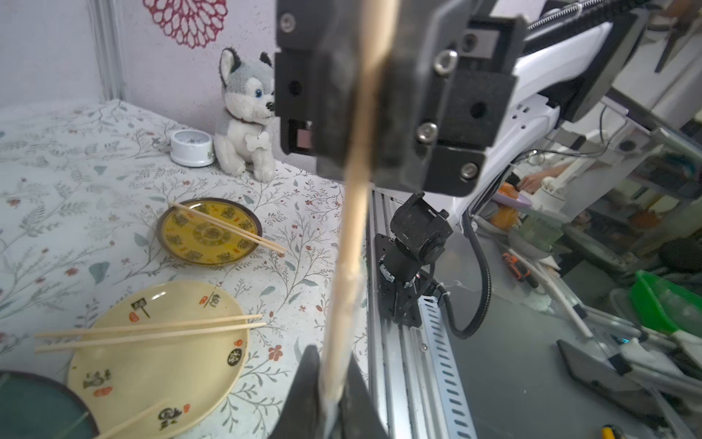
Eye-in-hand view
(1) Say the depth of the point at column 280, row 232. (Unit: m)
Solution: 0.452
(2) Distance of the point at column 202, row 325 from the lens, in m?
Solution: 0.283
(3) Checking: how far is the point at column 119, row 246 from my camera right now, in m?
Solution: 0.330
